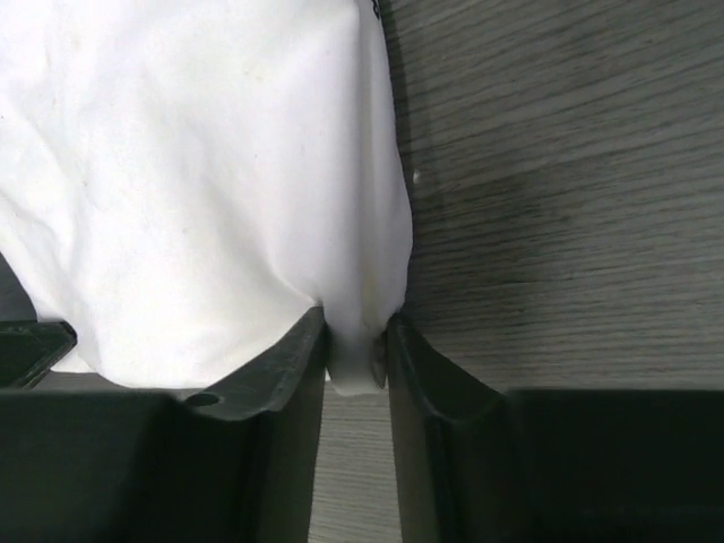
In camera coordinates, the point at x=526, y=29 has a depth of 0.111 meters.
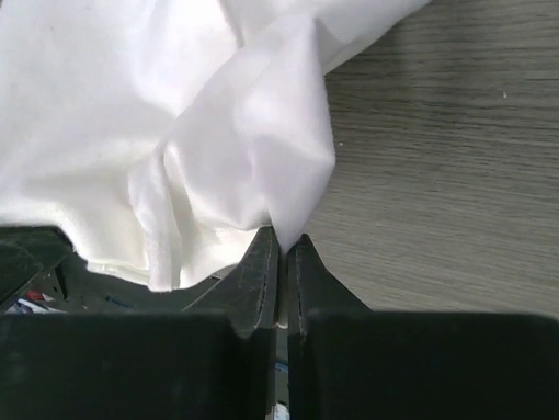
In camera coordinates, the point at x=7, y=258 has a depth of 0.174 meters.
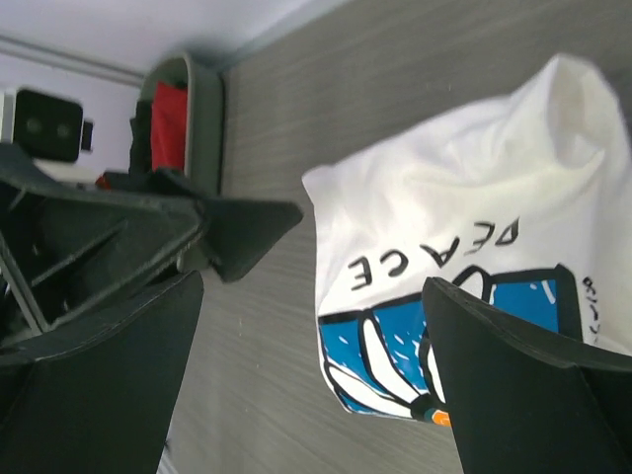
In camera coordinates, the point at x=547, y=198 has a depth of 0.193 meters.
